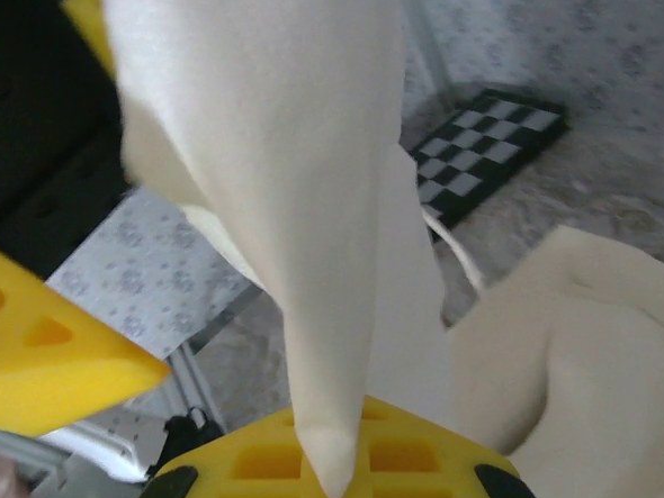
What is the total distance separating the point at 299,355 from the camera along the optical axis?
62 mm

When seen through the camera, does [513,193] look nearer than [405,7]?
Yes

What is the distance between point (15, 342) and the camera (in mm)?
70

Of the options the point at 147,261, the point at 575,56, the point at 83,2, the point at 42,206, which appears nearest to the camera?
the point at 83,2

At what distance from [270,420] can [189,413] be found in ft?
2.120

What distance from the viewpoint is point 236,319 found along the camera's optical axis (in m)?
0.807

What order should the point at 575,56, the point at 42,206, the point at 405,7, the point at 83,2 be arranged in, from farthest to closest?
the point at 405,7 > the point at 575,56 > the point at 42,206 > the point at 83,2

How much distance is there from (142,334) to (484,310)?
0.695 metres

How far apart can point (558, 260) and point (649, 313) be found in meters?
0.057

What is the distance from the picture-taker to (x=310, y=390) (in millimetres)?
62

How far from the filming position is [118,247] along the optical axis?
0.707 m

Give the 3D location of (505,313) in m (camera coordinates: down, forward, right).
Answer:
(0.039, 0.264, 0.104)

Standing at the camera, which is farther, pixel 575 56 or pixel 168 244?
pixel 168 244

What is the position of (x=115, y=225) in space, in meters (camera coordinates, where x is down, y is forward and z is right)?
(-0.037, 0.691, -0.343)

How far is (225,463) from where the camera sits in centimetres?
6.4

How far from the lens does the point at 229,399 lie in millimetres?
685

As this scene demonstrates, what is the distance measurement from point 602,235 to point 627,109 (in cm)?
22.7

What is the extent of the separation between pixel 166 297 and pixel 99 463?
359mm

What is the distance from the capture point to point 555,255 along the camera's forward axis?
25.9cm

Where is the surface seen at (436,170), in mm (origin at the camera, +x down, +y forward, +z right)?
(-131, 731, 173)

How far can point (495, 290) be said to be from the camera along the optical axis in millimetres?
261

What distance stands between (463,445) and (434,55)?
914 millimetres
